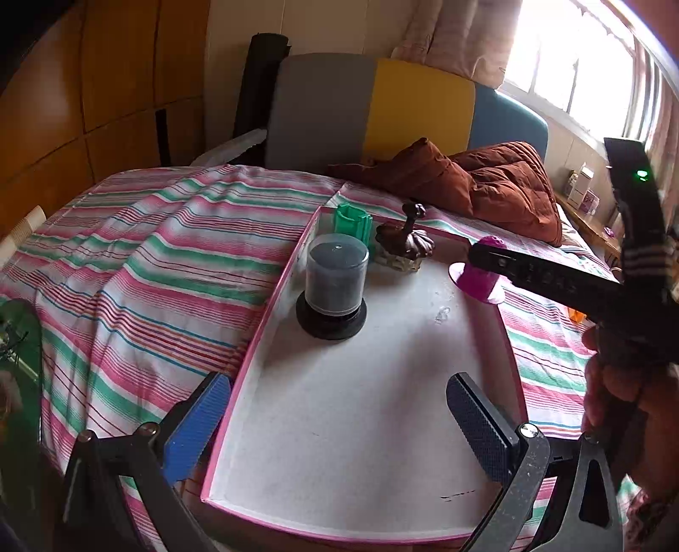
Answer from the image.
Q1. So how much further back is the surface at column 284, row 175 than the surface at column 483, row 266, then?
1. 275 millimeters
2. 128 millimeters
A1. 1

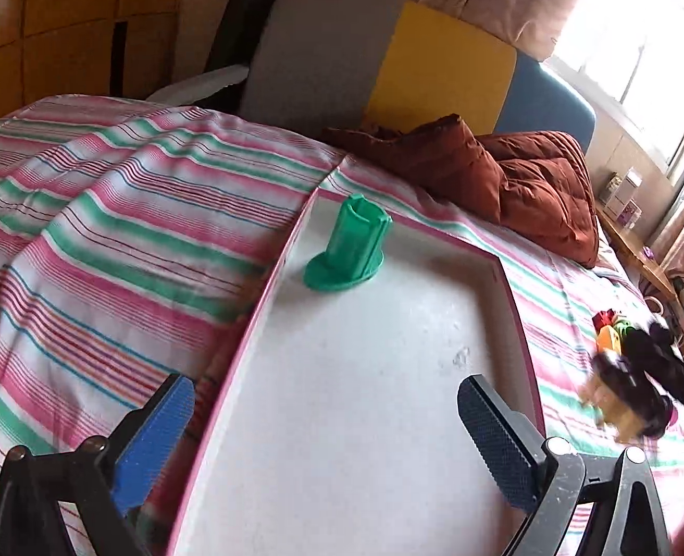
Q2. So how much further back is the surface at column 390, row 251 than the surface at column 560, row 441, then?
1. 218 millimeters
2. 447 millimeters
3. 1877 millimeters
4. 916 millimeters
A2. 1

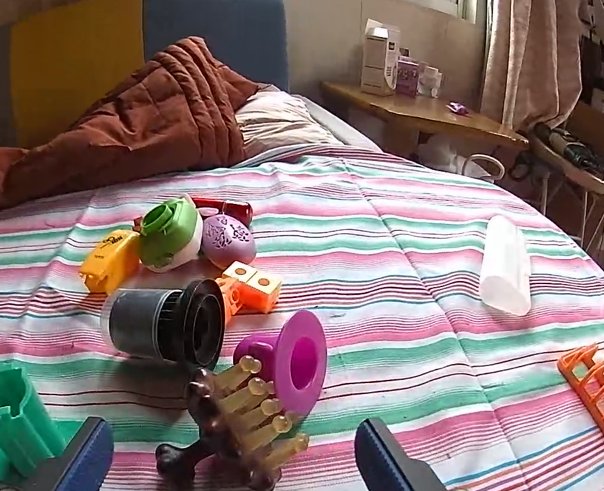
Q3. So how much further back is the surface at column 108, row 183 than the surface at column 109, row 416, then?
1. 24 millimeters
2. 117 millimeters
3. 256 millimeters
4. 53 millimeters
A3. 3

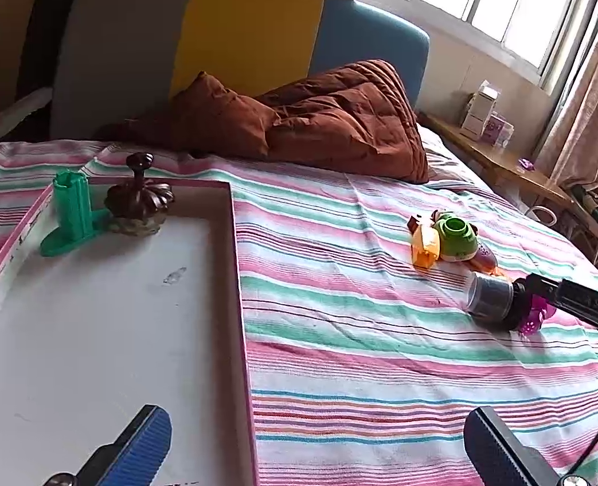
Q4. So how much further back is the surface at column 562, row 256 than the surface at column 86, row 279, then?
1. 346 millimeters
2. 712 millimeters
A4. 1

